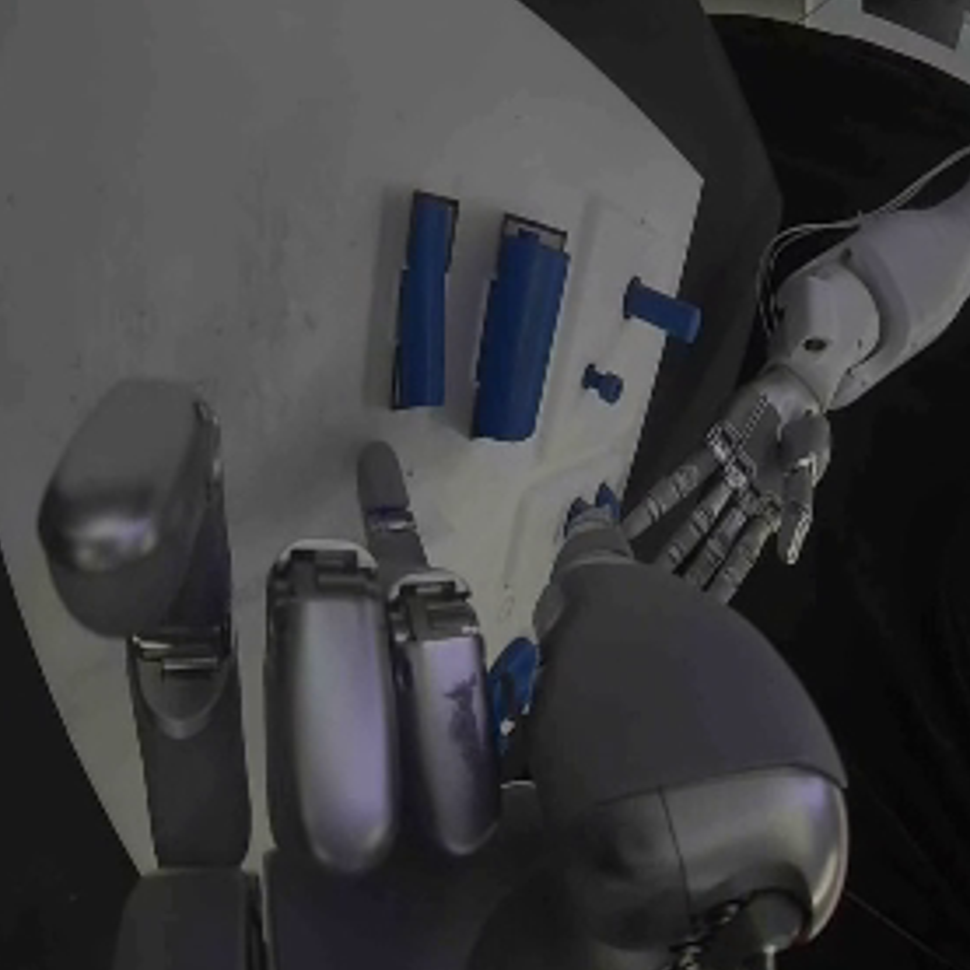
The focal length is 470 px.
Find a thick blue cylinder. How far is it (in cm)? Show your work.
Position in the image: (523, 306)
Endpoints: (483, 325), (552, 337)
Size in pixels = √((552 − 483)² + (337 − 325)²) = 70 px
Physical size ≈ 2.7 cm
Depth = focal length × physical size / size in pixels = 470 × 2.7 / 70 = 18.1 cm
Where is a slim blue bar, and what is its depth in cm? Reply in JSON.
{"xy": [418, 376], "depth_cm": 16.0}
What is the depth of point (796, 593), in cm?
82.8
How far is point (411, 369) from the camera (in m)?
0.16
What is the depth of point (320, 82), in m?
0.11
